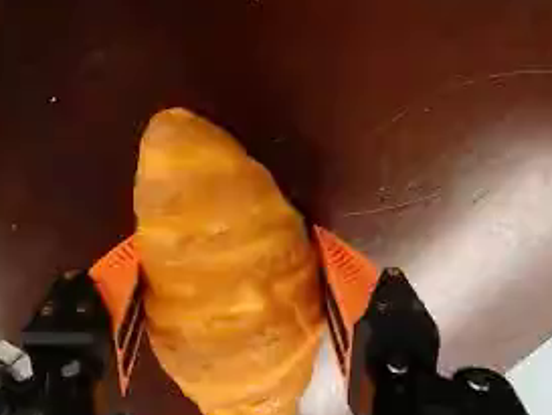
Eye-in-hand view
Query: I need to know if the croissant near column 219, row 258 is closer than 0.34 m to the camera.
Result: Yes
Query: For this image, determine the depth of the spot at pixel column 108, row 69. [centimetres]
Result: Approximately 16.5 cm
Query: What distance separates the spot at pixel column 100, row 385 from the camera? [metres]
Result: Approximately 0.127 m
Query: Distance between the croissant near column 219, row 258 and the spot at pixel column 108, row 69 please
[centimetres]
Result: Approximately 7.8 cm
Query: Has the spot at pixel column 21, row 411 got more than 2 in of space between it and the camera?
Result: Yes
